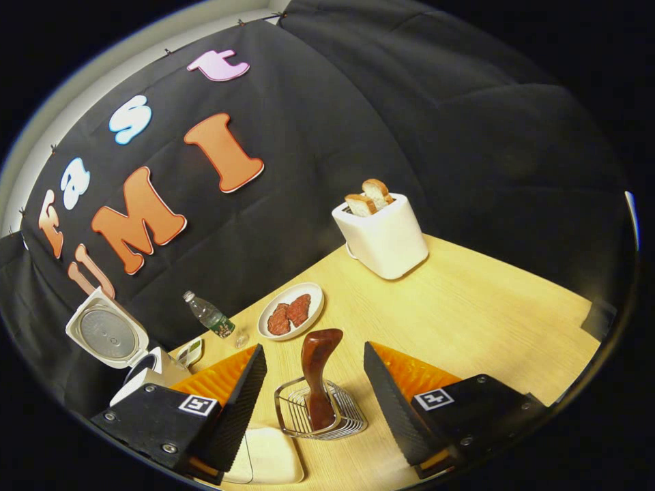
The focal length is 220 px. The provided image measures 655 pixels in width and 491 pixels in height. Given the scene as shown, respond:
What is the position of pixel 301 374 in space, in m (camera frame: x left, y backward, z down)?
(0.042, -0.328, 0.261)

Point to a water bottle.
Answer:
(209,318)

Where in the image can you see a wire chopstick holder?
[341,419]

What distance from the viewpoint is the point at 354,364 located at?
0.294 meters

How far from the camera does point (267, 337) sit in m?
0.453

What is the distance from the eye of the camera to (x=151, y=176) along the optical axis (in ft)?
1.696

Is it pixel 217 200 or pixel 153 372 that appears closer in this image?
pixel 153 372

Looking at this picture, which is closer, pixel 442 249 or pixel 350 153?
pixel 442 249

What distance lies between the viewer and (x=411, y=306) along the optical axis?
34.1cm

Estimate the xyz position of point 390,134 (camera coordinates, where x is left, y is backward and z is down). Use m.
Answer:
(-0.237, -0.679, -0.454)

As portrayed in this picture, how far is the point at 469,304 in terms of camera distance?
0.875 feet

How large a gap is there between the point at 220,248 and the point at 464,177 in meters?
0.846

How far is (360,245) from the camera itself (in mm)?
448

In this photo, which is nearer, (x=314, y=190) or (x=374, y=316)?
(x=374, y=316)

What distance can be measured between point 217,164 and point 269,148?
0.563 feet

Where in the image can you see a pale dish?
(273, 460)

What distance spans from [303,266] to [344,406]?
1.937 feet

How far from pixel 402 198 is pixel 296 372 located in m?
0.411

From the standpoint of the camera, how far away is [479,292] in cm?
27.2

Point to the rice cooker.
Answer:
(140,382)

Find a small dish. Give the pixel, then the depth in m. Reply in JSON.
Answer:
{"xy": [190, 352], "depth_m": 0.597}

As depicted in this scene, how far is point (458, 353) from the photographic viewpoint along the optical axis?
0.211 meters

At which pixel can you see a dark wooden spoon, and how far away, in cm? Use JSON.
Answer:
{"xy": [317, 365], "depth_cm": 13.9}
